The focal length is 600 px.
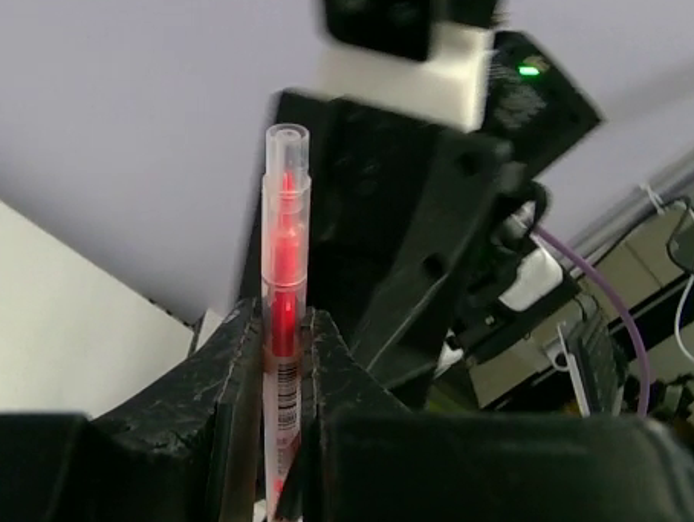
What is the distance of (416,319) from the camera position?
0.625 feet

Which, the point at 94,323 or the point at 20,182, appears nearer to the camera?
the point at 94,323

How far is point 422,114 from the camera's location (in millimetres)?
211

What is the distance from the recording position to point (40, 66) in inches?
26.69

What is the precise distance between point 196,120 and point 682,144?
0.589m

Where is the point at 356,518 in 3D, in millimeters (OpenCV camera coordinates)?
(0, 13, 31)

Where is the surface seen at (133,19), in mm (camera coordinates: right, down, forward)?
(-241, -273, 656)

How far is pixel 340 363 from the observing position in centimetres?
10.3

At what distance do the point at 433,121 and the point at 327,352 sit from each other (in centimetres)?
11.0

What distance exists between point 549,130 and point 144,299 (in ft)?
2.160

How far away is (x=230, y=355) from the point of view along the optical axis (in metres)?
0.106

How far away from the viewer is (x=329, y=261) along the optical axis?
0.202 meters

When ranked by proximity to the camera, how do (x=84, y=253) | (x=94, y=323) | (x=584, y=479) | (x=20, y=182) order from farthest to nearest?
1. (x=84, y=253)
2. (x=20, y=182)
3. (x=94, y=323)
4. (x=584, y=479)

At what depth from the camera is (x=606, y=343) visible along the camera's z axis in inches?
35.02

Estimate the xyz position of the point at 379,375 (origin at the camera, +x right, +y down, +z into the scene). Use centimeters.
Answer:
(1.1, 3.8, 20.1)

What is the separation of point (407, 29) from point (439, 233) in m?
0.069

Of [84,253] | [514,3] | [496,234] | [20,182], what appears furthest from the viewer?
[84,253]

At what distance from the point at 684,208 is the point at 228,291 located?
596 mm

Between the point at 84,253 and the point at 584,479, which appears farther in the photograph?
the point at 84,253

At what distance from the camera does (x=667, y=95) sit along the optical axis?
0.710 m

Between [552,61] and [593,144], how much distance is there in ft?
1.734

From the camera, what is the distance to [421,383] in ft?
0.700

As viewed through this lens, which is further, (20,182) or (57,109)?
(20,182)
